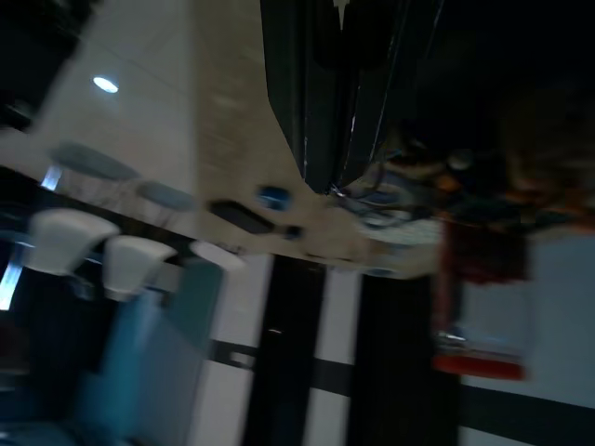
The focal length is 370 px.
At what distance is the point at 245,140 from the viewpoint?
1.418ft

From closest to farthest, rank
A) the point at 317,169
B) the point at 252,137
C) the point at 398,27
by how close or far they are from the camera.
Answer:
1. the point at 398,27
2. the point at 317,169
3. the point at 252,137

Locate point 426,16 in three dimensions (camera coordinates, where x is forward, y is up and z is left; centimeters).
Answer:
(6.3, 3.7, -2.2)

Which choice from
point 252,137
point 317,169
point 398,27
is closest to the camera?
point 398,27

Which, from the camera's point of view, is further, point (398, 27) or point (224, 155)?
point (224, 155)

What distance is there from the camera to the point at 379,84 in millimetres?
73

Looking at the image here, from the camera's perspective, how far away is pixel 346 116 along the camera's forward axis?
0.258ft

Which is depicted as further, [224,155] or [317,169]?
[224,155]

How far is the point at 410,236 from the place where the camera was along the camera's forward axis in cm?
58.5

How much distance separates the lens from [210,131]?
423 mm

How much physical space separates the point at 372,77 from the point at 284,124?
2.0cm

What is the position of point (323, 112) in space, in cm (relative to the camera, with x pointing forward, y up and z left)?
(7.7, 2.5, -0.5)

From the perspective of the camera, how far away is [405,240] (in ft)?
2.001

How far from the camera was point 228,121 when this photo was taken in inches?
15.58

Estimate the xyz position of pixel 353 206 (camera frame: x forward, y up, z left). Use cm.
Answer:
(51.7, 3.3, -7.7)

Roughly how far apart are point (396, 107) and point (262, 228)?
665mm

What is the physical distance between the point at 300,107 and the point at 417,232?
0.526m

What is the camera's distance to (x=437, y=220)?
20.04 inches

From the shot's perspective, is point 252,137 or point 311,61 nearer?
point 311,61

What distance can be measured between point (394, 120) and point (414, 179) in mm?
356

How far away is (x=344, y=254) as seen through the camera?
2.735 ft

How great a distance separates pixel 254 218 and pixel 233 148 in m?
0.251

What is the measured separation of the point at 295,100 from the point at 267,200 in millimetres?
510
